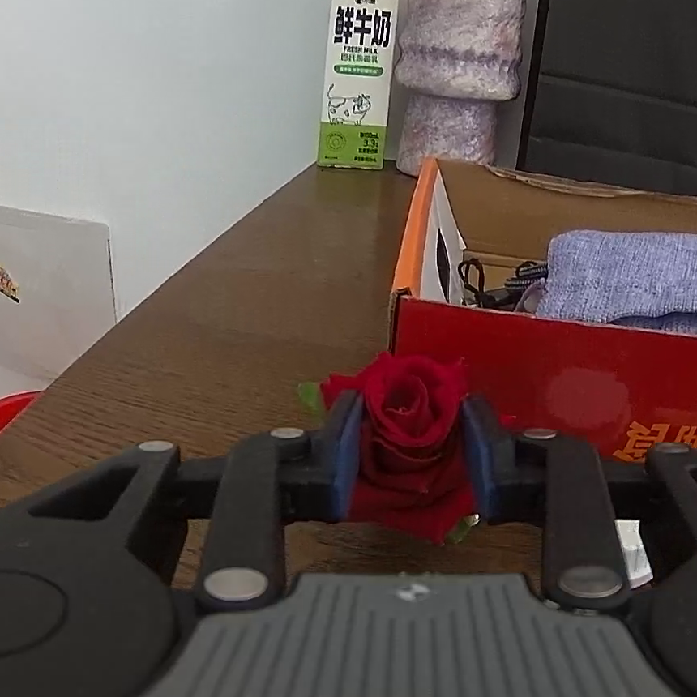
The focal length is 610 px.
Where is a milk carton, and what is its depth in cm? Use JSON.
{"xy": [363, 6], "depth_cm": 59.1}
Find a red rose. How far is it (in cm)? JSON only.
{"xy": [412, 485], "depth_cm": 13.2}
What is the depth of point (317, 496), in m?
0.092
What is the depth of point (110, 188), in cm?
80.9
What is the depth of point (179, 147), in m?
0.773
